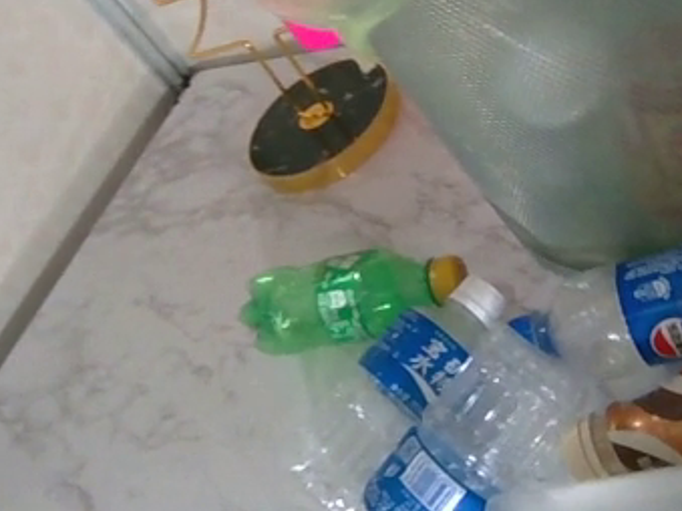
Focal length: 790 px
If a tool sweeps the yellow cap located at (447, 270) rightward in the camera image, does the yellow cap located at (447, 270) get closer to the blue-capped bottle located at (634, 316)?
yes

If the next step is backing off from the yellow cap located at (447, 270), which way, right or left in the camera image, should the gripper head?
left

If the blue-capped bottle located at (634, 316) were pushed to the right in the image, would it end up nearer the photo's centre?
no

